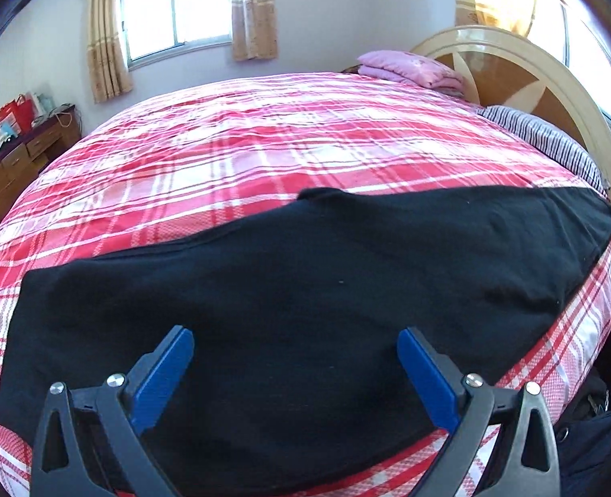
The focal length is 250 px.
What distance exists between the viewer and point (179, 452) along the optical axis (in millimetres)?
69

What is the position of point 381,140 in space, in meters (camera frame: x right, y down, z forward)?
(0.110, -0.156, 0.319)

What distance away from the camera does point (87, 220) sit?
18.2 cm

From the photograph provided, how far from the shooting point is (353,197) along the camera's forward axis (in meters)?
0.169

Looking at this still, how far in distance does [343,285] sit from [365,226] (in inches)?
1.87

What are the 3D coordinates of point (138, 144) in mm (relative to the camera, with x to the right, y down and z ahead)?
(-300, -193, 343)

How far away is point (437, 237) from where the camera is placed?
0.162 meters

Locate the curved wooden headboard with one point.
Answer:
(514, 63)

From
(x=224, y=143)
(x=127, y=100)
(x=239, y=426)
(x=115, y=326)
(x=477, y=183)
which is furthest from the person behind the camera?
(x=127, y=100)

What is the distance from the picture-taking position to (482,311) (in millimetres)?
126

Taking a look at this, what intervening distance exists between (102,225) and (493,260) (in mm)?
347

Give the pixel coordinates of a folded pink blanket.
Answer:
(410, 69)

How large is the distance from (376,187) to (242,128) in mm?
240

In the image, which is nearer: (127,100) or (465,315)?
(465,315)

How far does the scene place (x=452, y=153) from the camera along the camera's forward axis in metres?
0.308

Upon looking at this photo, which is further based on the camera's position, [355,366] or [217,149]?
[217,149]

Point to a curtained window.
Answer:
(177, 18)

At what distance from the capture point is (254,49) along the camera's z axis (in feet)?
4.766

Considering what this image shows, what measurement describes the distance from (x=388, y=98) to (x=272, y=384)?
753 millimetres

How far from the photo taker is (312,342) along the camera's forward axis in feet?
0.371

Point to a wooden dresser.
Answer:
[16, 163]
